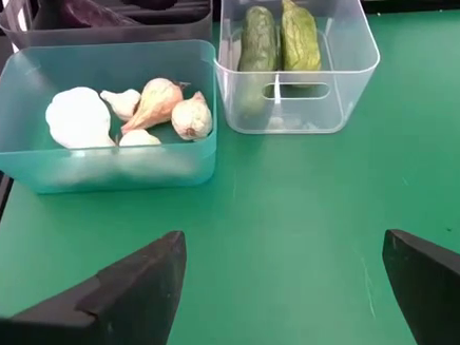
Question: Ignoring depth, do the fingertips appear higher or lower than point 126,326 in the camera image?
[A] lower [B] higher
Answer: B

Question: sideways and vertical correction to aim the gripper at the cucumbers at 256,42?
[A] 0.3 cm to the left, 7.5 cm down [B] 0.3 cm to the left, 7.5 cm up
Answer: B

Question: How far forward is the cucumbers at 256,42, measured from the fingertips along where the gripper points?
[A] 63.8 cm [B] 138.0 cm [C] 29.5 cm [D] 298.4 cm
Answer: C

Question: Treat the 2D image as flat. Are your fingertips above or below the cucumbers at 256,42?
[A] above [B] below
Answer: B

